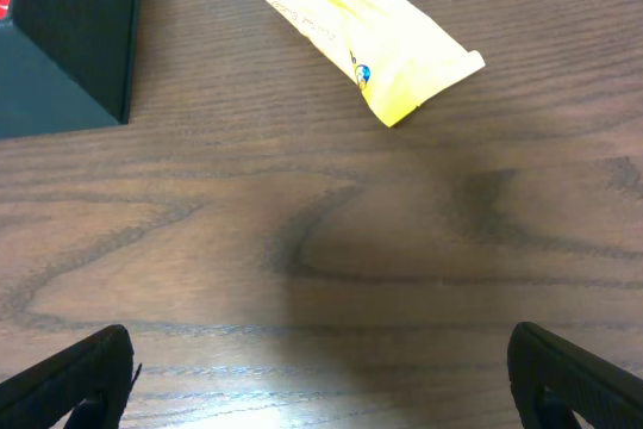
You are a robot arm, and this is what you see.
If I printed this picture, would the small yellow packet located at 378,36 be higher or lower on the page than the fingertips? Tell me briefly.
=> The small yellow packet located at 378,36 is higher in the picture.
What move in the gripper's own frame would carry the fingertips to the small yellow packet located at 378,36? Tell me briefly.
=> Estimate: 3.1 cm right, 7.1 cm up and 13.8 cm forward.
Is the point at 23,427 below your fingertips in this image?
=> Yes.
